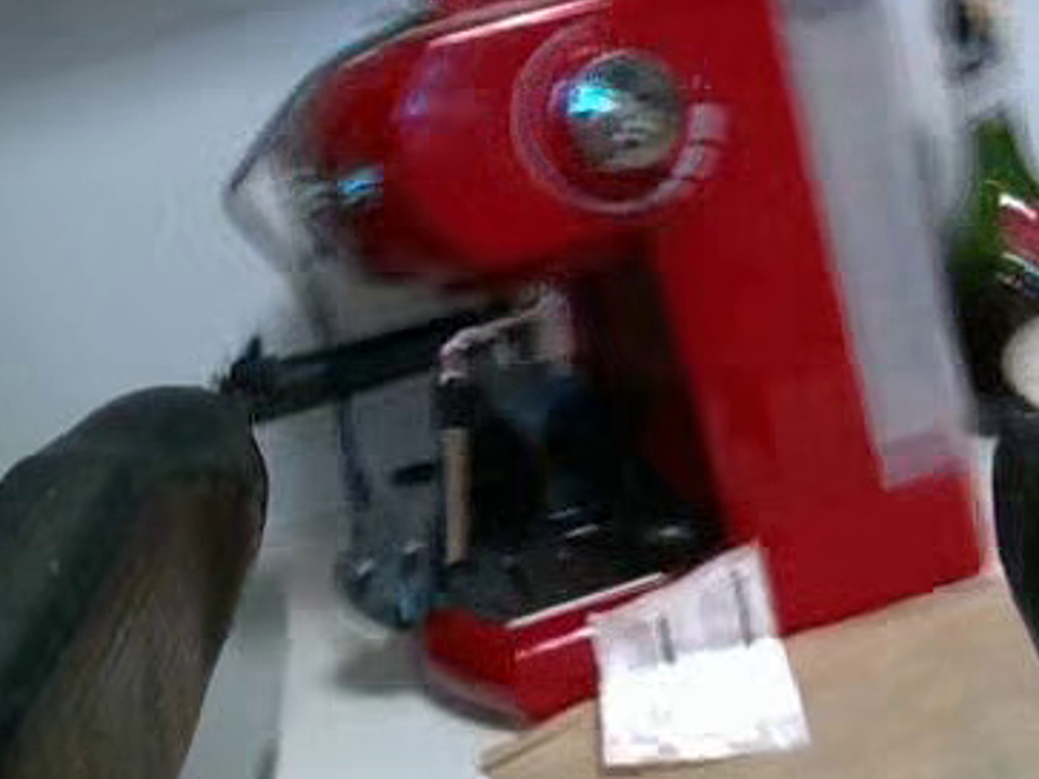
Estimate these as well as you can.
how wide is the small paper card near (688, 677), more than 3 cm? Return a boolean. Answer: True
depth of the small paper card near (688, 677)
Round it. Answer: Relative to the camera, the small paper card near (688, 677) sits at a depth of 17 in.
